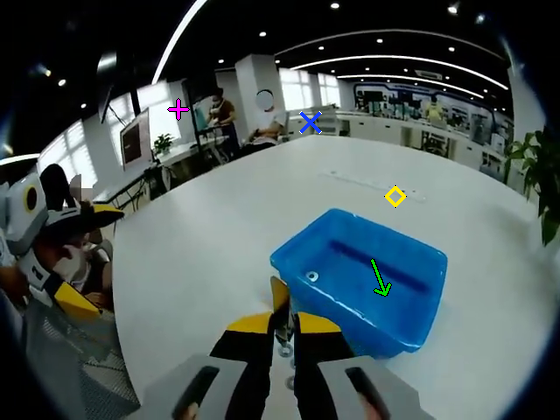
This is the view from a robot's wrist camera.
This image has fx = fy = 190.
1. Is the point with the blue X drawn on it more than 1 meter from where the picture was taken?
Yep.
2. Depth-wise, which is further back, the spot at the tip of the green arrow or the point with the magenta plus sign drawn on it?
The point with the magenta plus sign drawn on it.
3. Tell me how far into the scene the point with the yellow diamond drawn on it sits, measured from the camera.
About 0.35 meters.
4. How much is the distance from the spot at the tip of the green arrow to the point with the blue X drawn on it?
About 2.98 meters.
